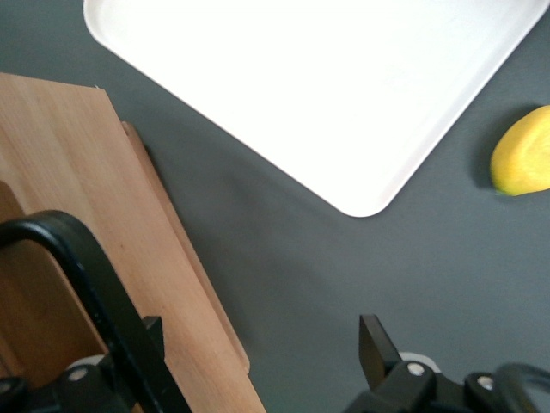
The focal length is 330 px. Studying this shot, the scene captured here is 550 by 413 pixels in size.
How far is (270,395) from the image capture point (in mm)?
449

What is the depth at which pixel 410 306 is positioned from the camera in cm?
37.6

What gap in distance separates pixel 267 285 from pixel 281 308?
0.114 ft

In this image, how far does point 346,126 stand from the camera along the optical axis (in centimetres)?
33.6

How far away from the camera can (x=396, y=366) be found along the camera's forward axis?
98 mm

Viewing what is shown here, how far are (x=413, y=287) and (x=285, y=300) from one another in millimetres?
149

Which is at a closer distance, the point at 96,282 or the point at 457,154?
the point at 96,282

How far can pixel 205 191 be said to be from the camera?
1.271ft

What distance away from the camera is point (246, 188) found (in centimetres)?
37.7

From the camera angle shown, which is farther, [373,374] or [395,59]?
[395,59]

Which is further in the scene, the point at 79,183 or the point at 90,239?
the point at 79,183

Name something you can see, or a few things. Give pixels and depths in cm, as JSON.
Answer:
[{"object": "thin black bar handle", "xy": [77, 268], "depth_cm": 10.1}]

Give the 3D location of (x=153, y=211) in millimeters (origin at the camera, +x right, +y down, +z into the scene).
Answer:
(-76, 3, 199)

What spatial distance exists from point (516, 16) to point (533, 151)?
11.9 cm

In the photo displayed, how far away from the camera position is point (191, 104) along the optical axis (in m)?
0.361

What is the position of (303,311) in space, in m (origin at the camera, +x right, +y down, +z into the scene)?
(0.030, 0.128, 0.404)

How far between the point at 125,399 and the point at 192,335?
8.4cm

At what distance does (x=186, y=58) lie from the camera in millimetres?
349
